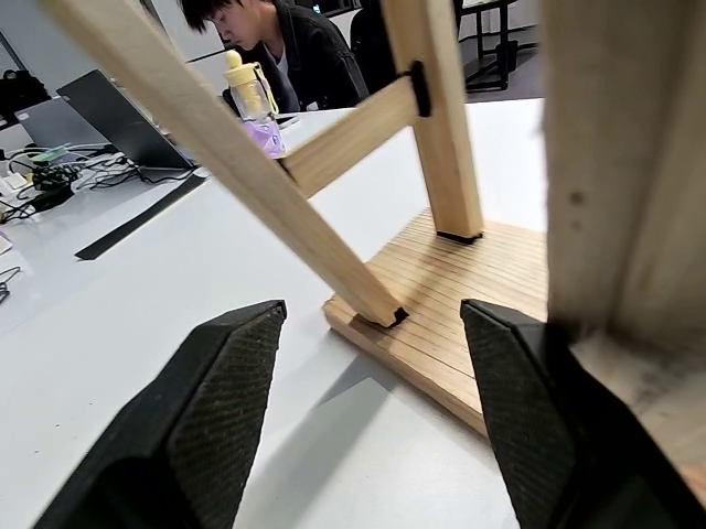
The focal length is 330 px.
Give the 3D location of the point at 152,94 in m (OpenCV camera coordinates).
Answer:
(-0.072, -0.066, 0.114)

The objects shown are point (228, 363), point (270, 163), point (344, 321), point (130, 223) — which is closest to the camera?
point (228, 363)

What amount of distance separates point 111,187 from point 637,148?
106.1 centimetres

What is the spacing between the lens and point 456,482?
0.168 meters

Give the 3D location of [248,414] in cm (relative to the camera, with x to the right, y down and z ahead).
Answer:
(-2.6, 2.9, 7.6)

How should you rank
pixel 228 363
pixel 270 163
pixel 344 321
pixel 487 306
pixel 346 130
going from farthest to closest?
1. pixel 344 321
2. pixel 346 130
3. pixel 270 163
4. pixel 487 306
5. pixel 228 363

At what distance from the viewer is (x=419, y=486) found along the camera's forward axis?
171mm

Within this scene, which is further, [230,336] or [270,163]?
[270,163]

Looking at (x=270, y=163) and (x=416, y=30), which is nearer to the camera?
(x=270, y=163)

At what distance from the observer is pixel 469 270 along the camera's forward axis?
0.798ft

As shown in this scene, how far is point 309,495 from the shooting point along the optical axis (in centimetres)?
18.4

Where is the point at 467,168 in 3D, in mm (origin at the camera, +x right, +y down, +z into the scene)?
(73, -83, 236)

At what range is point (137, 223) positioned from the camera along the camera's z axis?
0.591 meters

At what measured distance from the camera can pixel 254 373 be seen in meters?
0.080

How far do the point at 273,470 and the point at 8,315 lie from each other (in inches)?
19.32

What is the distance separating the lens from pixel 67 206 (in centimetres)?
81.1

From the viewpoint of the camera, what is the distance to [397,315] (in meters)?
0.220

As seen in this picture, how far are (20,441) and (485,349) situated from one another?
379 millimetres

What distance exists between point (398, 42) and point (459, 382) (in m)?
0.199

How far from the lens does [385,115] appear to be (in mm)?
196

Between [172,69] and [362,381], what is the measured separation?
0.634 ft

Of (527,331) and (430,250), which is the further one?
(430,250)

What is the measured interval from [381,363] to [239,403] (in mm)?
172
